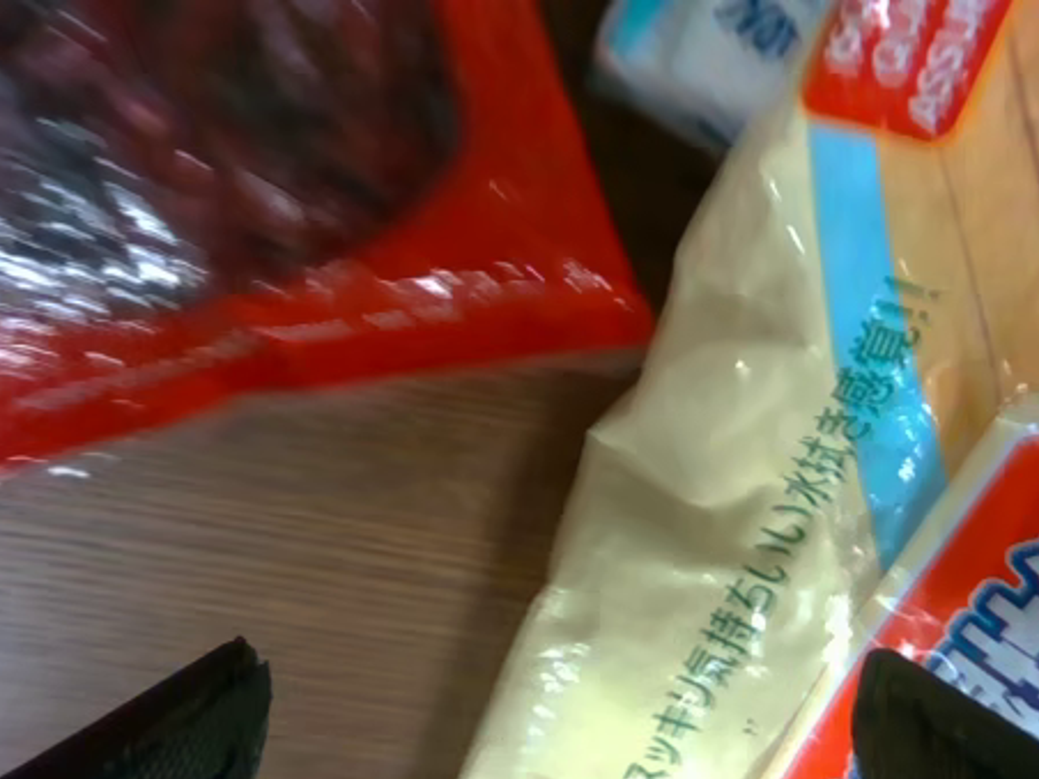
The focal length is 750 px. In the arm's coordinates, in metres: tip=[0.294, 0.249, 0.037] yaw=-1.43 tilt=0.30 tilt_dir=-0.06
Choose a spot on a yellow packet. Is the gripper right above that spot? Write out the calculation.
Yellow packet: pixel (750, 460)
Going straight down, the gripper lands at: (541, 561)
Offset right in the image: about 0.028 m
Offset up in the image: about 0.026 m
Image right, in the arm's axes = (cos(yaw), sin(yaw)) = (cos(-1.43), sin(-1.43)) = (0.140, -0.990)
Image up, in the arm's axes = (-sin(yaw), cos(yaw)) = (0.990, 0.140)
Move = offset right * image right + offset up * image up = 0.028 * (0.140, -0.990) + 0.026 * (0.990, 0.140) = (0.030, -0.024) m
Target = tip + move = (0.294, 0.249) + (0.030, -0.024) = (0.324, 0.225) m
Distance to move = sqrt(0.030^2 + (-0.024)^2) = 0.038 m
Lined up (within 0.02 m)? 0.038 >= 0.02, so no
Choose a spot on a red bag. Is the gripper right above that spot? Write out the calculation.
Red bag: pixel (221, 207)
Going straight down, the gripper lands at: (541, 561)
Offset right in the image: about -0.045 m
Offset up in the image: about 0.061 m
Image right, in the arm's axes = (cos(yaw), sin(yaw)) = (cos(-1.43), sin(-1.43)) = (0.140, -0.990)
Image up, in the arm's axes = (-sin(yaw), cos(yaw)) = (0.990, 0.140)
Move = offset right * image right + offset up * image up = -0.045 * (0.140, -0.990) + 0.061 * (0.990, 0.140) = (0.054, 0.053) m
Target = tip + move = (0.294, 0.249) + (0.054, 0.053) = (0.348, 0.302) m
Distance to move = sqrt(0.054^2 + 0.053^2) = 0.076 m
Lined up (within 0.02 m)? 0.076 >= 0.02, so no
